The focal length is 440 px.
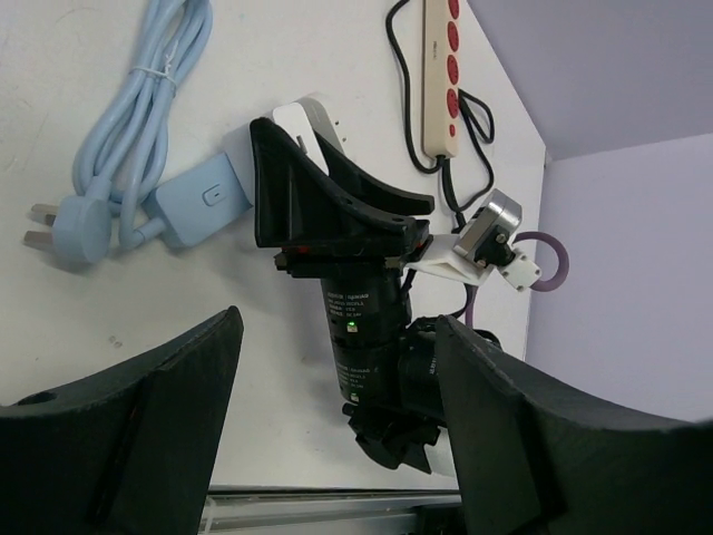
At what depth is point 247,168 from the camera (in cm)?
29.7

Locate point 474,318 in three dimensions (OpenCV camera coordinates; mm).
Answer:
(180, 72, 659)

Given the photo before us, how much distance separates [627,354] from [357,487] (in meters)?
0.594

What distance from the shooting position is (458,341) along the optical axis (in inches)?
4.59

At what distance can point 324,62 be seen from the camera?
1.384 ft

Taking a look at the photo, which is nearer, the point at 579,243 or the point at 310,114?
the point at 310,114

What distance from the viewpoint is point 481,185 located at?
2.254 feet

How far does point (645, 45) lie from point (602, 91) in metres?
0.111

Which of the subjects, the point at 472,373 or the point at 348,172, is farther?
the point at 348,172

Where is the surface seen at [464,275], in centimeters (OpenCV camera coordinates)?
(6.8, 0.3, 27.2)

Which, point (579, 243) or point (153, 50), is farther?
point (579, 243)

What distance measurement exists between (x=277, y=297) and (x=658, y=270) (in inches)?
29.60

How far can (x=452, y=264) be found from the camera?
10.71 inches

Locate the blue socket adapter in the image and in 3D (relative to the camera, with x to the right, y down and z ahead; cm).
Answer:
[202,201], at (-10.2, -4.6, 29.1)

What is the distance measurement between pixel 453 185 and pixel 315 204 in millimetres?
389

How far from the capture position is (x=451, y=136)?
552mm

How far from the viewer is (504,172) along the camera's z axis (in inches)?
29.73

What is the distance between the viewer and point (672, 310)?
0.757 metres
